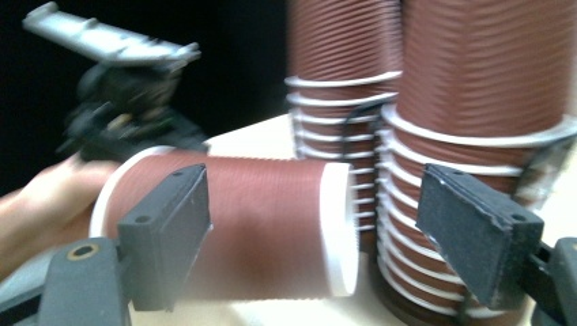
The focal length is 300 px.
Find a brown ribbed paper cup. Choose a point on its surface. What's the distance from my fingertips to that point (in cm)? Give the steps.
Where the fingertips would meet: at (311, 180), depth ≈ 11.2 cm
Brown ribbed paper cup: at (279, 254), depth ≈ 13.0 cm
Forward = object depth − fingertip depth = 13.0 − 11.2 = 1.8 cm
Right of the fingertips ≈ -1.2 cm
Down from the fingertips ≈ 3.4 cm
Total distance = √(forward² + right² + down²) = √(1.8² + (-1.2)² + 3.4²) = 4.0 cm
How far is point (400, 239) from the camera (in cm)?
18.1
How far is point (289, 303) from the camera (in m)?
0.219
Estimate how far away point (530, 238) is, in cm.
6.5
